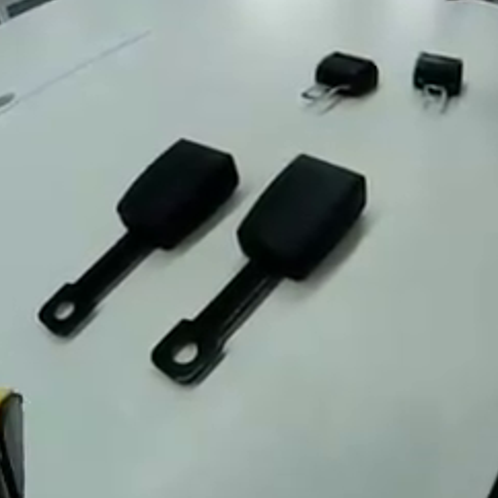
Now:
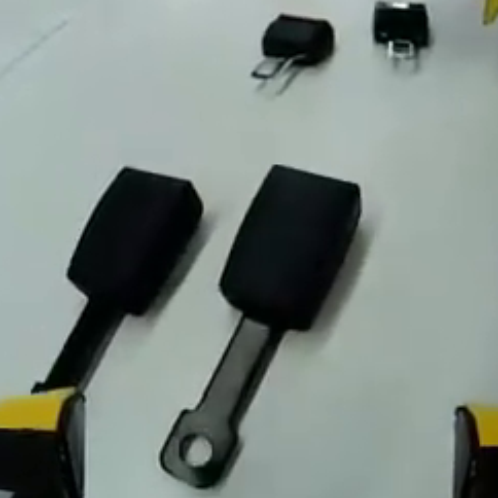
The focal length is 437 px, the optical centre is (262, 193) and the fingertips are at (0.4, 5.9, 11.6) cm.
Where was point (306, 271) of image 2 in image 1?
[310, 234]
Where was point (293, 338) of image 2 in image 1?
[288, 285]
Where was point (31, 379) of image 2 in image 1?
[64, 281]
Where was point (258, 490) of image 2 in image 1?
[228, 394]
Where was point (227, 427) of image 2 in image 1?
[215, 339]
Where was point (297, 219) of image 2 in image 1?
[310, 194]
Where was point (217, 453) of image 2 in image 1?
[201, 358]
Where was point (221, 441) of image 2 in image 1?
[207, 349]
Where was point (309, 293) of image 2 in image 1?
[309, 252]
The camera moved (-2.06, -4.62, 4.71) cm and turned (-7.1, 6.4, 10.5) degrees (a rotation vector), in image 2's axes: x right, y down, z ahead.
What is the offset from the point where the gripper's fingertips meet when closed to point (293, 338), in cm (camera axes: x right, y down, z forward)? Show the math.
Match in image 1: (288, 285)
Lens distortion: small
Without the rotation = (288, 285) rotated by (7.1, -6.4, -10.5) degrees = (250, 228)
Shift in y = 228 - 338 = -110 px
Pixels from centre = 228 - 193 = 35 px
Depth = (focal length * move down - pixels from centre * move ahead) / shift = (437 * (-4.62) - 35 * 4.71) / (-110) = (-2018.94 - 164.85) / (-110) = -2183.79 / (-110) = 19.9 cm
Right of the camera ≈ 1.5 cm
Down from the camera ≈ 6.8 cm
Offset = (right, down, depth) - fingertips = (1.5, 6.8, 19.9) - (0.4, 5.9, 11.6) = (1.1, 0.9, 8.3) cm
If I closed now, would that point be between the fingertips? no
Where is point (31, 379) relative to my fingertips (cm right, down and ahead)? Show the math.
Match in image 1: (64, 281)
Lens distortion: too large to triangulate
Depth by eye ≈ 19.1 cm
Right of the camera ≈ -12.1 cm
Down from the camera ≈ 9.7 cm
Offset = (right, down, depth) - fingertips = (-12.1, 9.7, 19.1) - (0.4, 5.9, 11.6) = (-12.5, 3.8, 7.5) cm
If I closed now, would that point be between the fingertips? no
